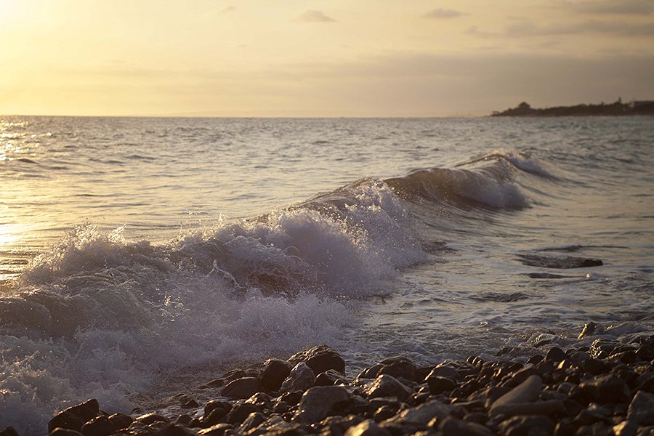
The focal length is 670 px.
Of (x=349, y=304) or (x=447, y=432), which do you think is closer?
(x=447, y=432)

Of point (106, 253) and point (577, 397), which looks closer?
point (577, 397)

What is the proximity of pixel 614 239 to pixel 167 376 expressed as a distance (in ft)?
30.7

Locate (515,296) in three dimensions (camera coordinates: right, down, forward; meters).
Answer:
(2.32, 0.96, 8.27)

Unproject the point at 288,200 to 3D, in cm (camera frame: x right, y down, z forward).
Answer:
(-87, -39, 1530)

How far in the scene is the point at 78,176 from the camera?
68.0ft

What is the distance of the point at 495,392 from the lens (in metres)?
3.87

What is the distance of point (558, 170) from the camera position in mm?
28875

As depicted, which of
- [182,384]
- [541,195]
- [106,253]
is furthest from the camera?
[541,195]

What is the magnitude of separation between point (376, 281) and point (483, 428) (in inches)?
239

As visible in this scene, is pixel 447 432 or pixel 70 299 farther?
pixel 70 299

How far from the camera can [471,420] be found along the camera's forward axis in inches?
135

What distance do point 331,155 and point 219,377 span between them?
1076 inches

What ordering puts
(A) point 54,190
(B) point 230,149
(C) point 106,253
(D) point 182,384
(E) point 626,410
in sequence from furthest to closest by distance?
(B) point 230,149, (A) point 54,190, (C) point 106,253, (D) point 182,384, (E) point 626,410

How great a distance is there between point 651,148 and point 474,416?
4479 cm

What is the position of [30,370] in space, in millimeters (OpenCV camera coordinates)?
(-2269, 1169, 5133)

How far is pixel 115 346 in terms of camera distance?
232 inches

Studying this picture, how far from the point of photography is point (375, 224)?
1213 centimetres

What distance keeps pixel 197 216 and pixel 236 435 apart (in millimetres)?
9315

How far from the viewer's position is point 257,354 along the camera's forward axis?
246 inches

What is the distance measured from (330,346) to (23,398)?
272 cm

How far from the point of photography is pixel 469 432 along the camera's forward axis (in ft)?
10.1

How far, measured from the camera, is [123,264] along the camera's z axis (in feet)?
24.9
